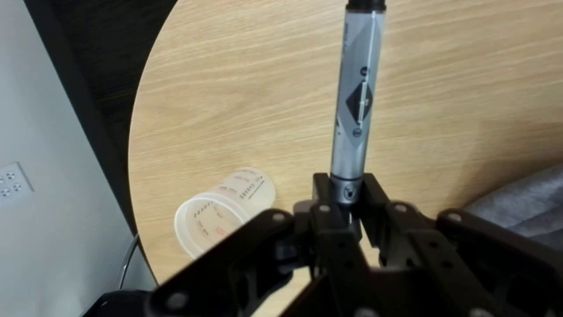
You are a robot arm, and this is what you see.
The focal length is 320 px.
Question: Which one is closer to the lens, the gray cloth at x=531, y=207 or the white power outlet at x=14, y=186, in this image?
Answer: The gray cloth

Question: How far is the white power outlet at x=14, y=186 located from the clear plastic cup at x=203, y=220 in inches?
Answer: 41.1 inches

